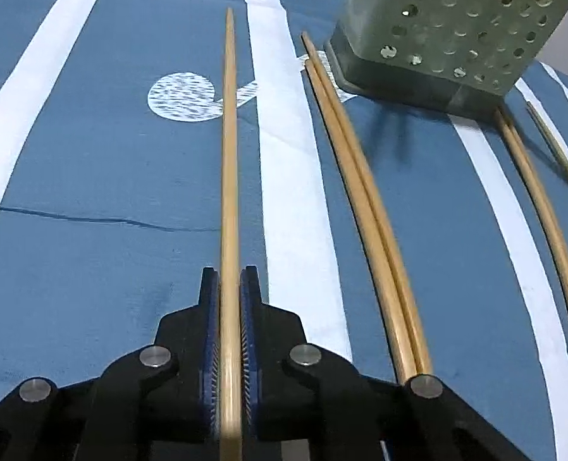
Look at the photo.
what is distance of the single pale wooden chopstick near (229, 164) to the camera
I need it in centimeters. 15.4
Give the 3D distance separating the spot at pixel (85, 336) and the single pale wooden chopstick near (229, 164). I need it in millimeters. 86
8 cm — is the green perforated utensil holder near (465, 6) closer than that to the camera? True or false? False
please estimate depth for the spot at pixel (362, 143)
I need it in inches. 7.5
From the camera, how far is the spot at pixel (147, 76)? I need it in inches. 6.9
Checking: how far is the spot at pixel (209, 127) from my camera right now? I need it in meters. 0.168
